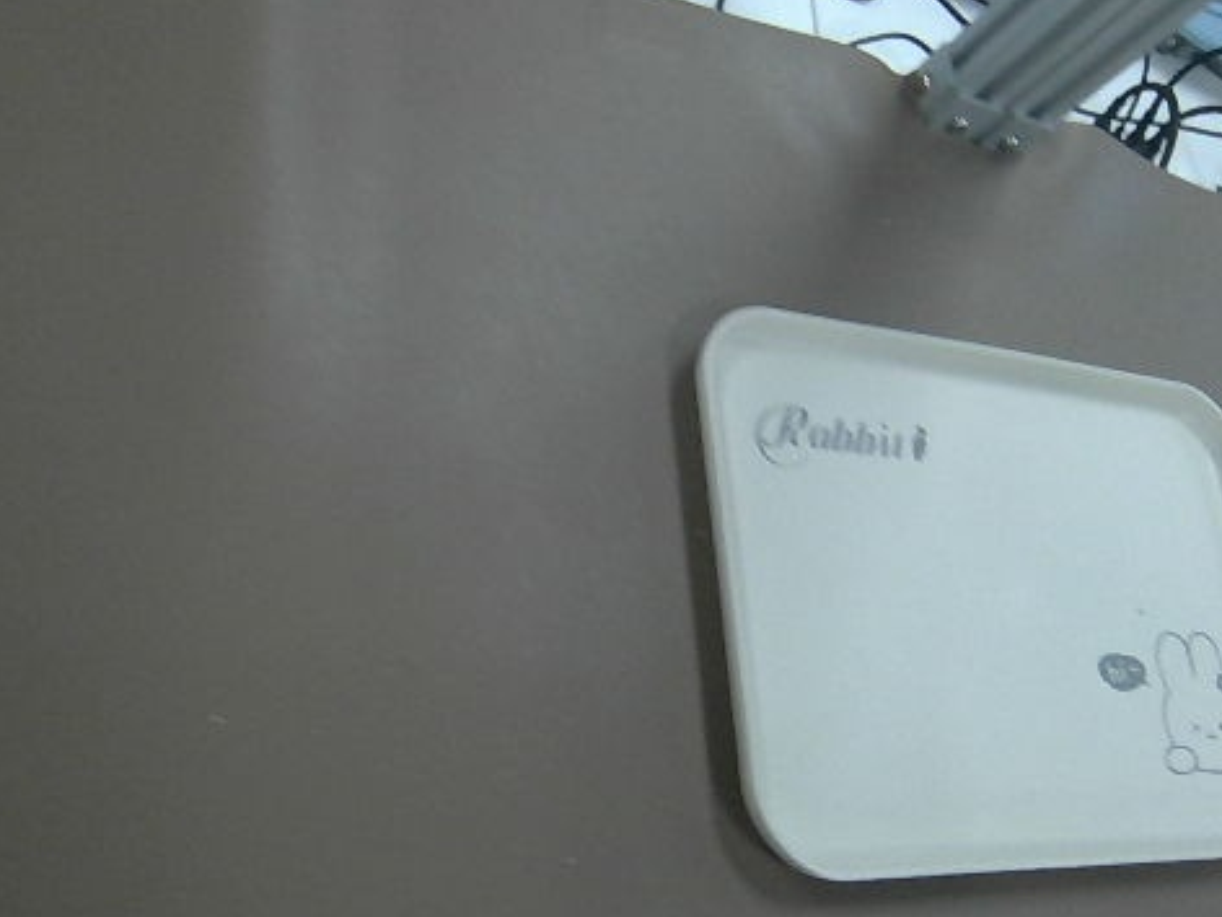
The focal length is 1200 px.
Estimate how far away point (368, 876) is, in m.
0.353
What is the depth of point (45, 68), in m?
0.393
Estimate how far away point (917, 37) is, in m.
0.771
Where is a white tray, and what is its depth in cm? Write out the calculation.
Pixel: (1010, 633)
Endpoints: (1001, 351), (1033, 865)
Size in the image = √((1033 - 1001)² + (865 - 351)²) = 515 px
Physical size ≈ 22.2 cm
Depth = focal length · physical size / size in the image = 1200 · 22.2 / 515 = 51.7 cm
